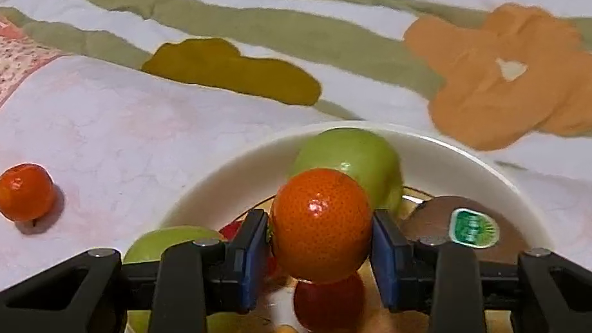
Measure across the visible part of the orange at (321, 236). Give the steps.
Physical size: about 3.3 cm
Endpoints: (321, 168), (321, 283)
Size in the image = 283 - 168 = 115 px
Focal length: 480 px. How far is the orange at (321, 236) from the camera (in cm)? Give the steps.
Distance = focal length * physical size / size in the image = 480 * 3.3 / 115 = 13.8 cm
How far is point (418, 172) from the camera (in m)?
0.24
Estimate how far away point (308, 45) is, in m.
0.61
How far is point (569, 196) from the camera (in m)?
0.25
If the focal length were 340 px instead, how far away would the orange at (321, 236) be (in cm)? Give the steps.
Distance = focal length * physical size / size in the image = 340 * 3.3 / 115 = 9.8 cm
